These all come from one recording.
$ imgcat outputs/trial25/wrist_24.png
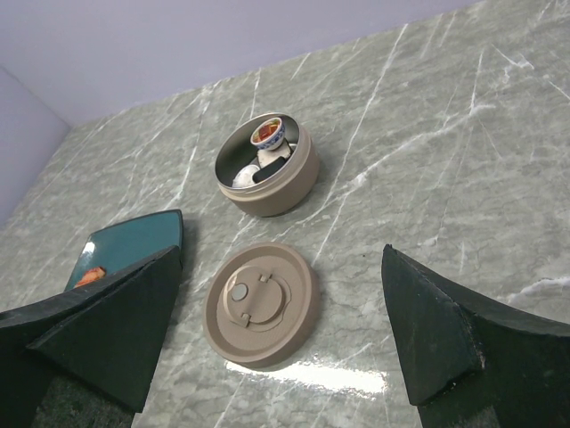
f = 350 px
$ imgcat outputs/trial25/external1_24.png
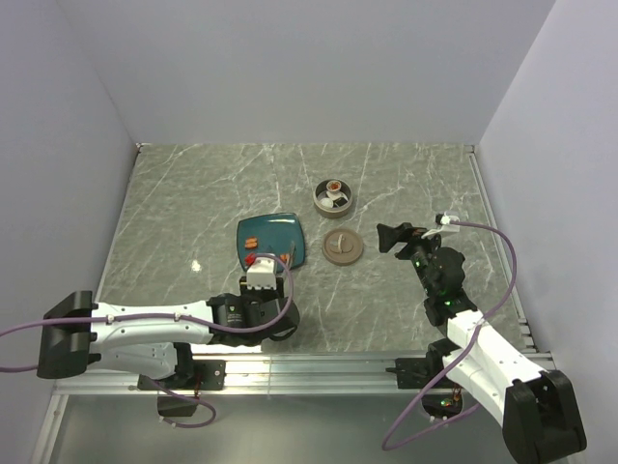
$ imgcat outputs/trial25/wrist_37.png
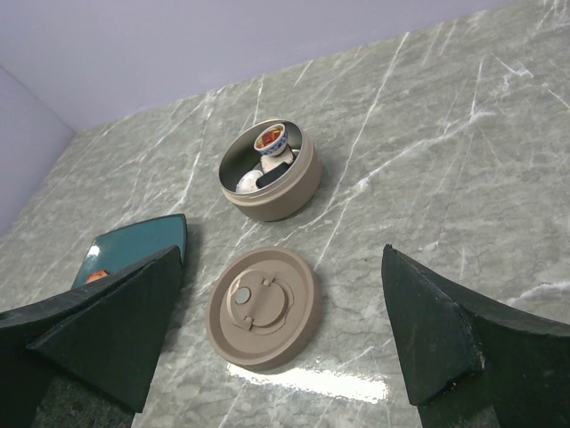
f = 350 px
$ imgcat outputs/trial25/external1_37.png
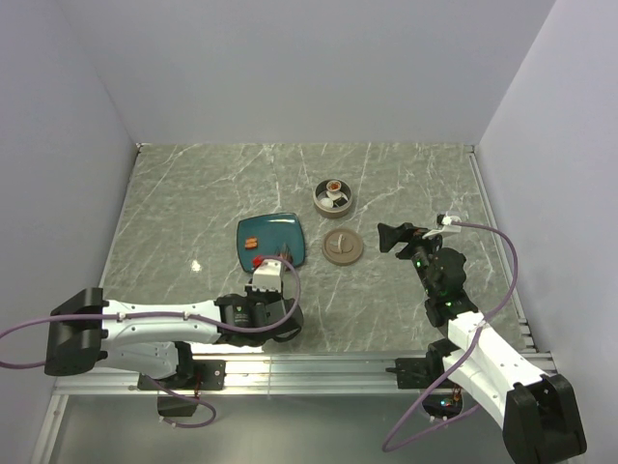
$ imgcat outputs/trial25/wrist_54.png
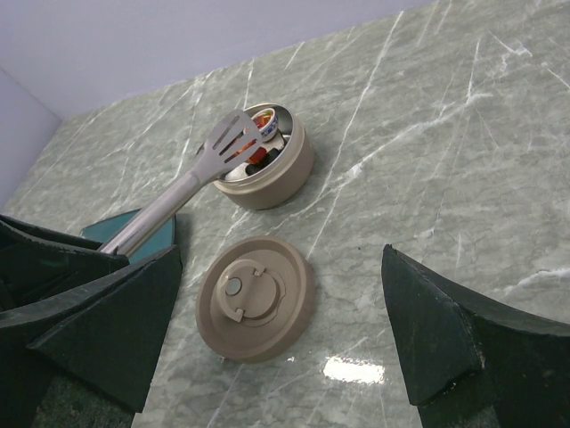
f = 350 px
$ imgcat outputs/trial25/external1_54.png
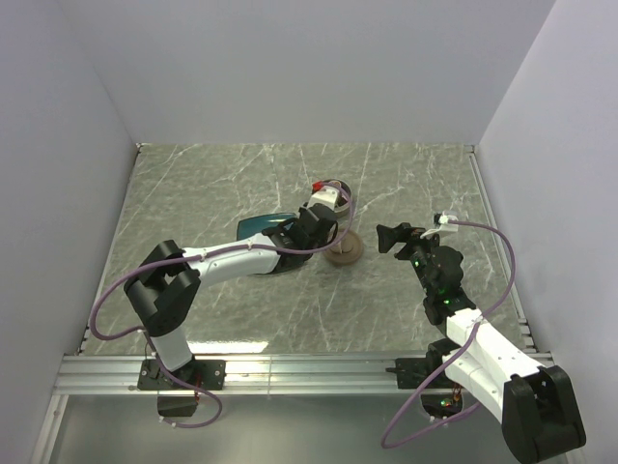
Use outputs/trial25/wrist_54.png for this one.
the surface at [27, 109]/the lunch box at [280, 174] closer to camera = The lunch box at [280, 174].
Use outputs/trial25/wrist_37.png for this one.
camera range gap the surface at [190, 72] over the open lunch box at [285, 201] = 283 millimeters.
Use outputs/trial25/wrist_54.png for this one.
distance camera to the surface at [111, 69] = 683 millimeters.
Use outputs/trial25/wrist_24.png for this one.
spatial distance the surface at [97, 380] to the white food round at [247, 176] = 320 millimeters.
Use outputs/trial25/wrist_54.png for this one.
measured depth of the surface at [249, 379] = 292 millimeters.
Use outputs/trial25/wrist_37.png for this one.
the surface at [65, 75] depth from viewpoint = 730 millimeters.
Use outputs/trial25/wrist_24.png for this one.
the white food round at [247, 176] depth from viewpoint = 397 millimeters.
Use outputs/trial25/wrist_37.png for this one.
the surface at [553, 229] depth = 270 millimeters.
